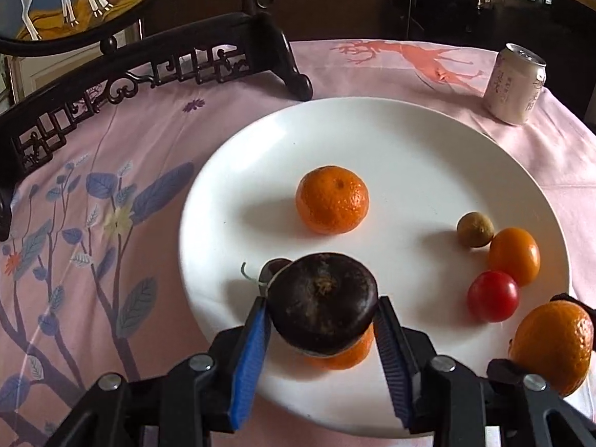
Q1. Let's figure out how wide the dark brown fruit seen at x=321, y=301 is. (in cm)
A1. 4.1 cm.

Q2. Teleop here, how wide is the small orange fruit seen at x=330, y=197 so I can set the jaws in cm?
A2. 4.4 cm.

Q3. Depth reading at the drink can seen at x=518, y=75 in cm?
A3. 27.3 cm.

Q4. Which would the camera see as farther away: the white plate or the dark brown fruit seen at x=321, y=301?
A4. The white plate.

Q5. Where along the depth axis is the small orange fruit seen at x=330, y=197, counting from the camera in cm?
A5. 18.3 cm.

